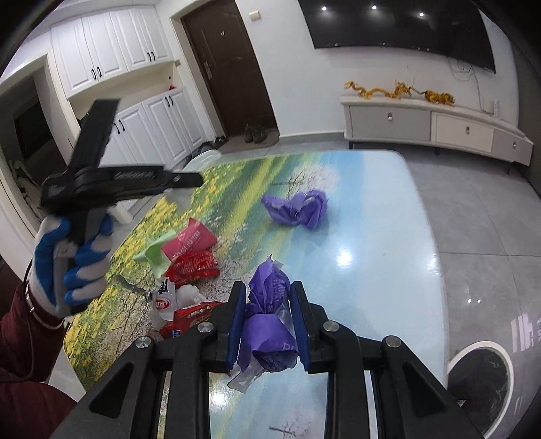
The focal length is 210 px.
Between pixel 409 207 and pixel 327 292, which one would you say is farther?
pixel 409 207

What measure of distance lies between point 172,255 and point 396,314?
0.279m

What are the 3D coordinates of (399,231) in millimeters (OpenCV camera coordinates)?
(167, -5, 224)

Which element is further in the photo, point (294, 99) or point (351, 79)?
point (294, 99)

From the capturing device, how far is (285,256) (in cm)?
25.1

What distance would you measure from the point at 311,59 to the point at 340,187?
1.518m

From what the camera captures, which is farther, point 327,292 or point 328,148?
point 328,148

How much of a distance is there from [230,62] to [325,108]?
1376mm

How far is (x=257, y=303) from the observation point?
111 millimetres

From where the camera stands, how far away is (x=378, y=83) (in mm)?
1079

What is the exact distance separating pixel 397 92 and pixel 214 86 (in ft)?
6.917

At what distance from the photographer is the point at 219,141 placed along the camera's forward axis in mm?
2342

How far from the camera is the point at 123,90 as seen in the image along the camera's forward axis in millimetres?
1388

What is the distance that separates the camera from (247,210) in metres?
0.345

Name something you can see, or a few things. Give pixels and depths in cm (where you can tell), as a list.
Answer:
- worktop (388, 236): 22.4 cm
- bin (479, 375)

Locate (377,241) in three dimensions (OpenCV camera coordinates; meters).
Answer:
(0.132, 0.008, 0.224)

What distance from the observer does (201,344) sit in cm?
6.7

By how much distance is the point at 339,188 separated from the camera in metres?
0.319
